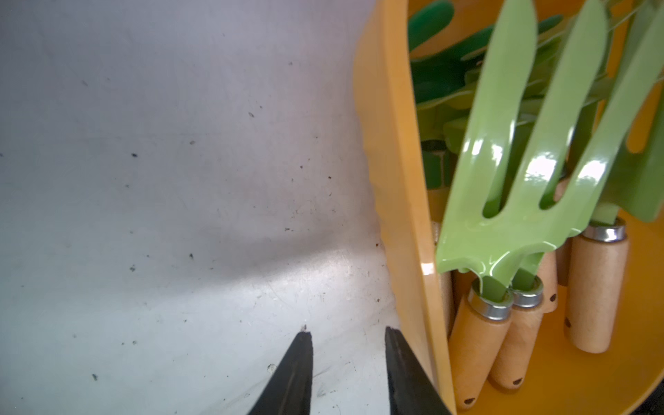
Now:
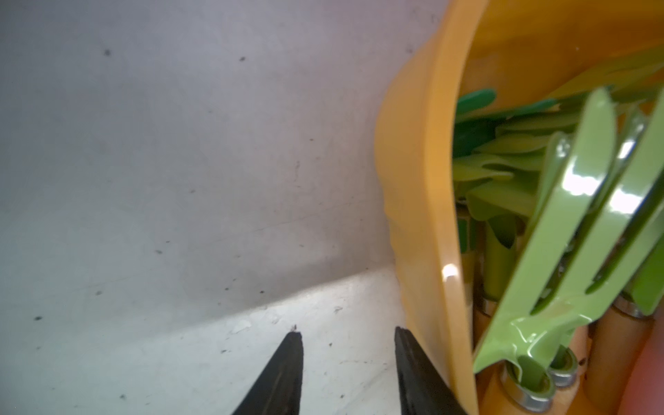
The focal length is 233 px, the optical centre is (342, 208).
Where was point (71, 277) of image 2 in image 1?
[171, 117]
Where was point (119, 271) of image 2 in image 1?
[213, 122]
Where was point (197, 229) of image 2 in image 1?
[287, 99]
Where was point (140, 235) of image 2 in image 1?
[238, 91]
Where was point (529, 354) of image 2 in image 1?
moved
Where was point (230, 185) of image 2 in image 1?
[322, 62]
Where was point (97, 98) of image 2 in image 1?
out of view
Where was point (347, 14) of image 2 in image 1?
out of view
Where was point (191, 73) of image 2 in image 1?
out of view
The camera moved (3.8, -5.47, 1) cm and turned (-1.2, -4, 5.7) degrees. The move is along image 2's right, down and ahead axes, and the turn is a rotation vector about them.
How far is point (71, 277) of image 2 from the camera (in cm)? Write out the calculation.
Same point in image 1: (171, 117)
Lens distortion: small
Corrected for the turn = (171, 117) rotated by (1.2, 4, -5.7) degrees = (186, 132)
Parallax in y = 132 - 277 = -145 px
Pixels from centre = 132 - 208 = -76 px
Depth = (focal length · move down - pixels from centre · move ahead) / parallax = (233 · (-5.47) - (-76) · 1) / (-145) = (-1274.51 - (-76)) / (-145) = -1198.51 / (-145) = 8.3 cm
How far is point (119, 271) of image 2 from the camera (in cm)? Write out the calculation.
Same point in image 1: (213, 122)
Lens distortion: small
Corrected for the turn = (213, 122) rotated by (1.2, 4, -5.7) degrees = (225, 132)
Parallax in y = 132 - 271 = -139 px
Pixels from centre = 132 - 208 = -76 px
Depth = (focal length · move down - pixels from centre · move ahead) / parallax = (233 · (-5.47) - (-76) · 1) / (-139) = (-1274.51 - (-76)) / (-139) = -1198.51 / (-139) = 8.6 cm
